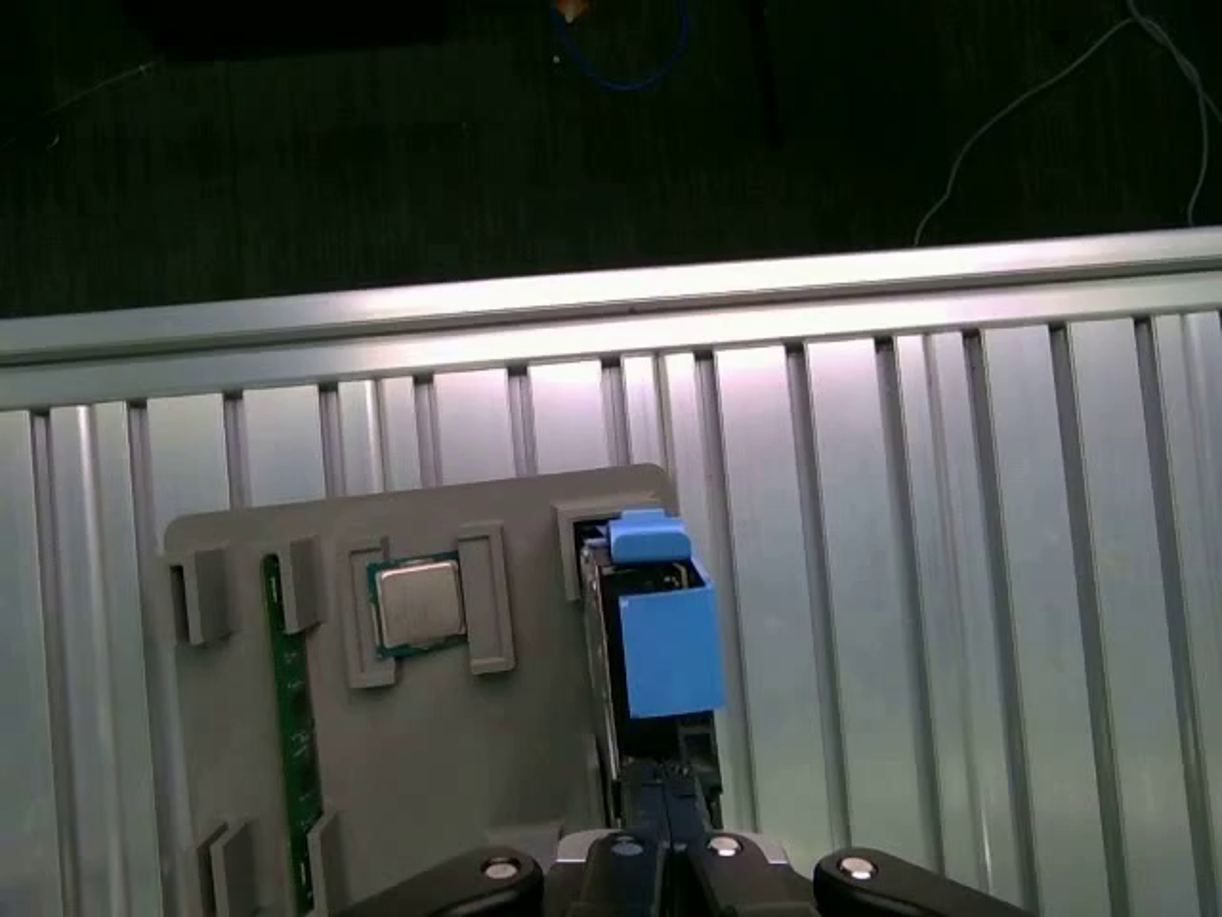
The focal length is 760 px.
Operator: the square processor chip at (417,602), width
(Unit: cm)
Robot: 3.1
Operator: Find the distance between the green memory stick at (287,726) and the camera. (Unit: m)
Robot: 0.282
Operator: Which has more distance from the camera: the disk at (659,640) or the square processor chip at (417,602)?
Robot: square processor chip
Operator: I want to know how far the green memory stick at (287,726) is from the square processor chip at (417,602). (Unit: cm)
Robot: 6.5
